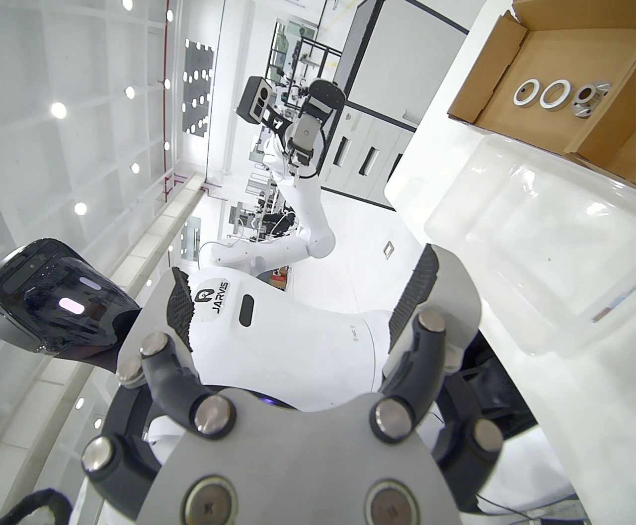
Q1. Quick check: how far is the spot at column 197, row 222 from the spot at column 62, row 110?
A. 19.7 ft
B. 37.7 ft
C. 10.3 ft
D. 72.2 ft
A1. C

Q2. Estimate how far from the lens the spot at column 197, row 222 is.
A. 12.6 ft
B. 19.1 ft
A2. B

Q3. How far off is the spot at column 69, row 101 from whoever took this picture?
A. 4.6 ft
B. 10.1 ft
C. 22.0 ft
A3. B

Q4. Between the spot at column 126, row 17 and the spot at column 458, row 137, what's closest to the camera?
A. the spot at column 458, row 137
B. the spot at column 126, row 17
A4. A

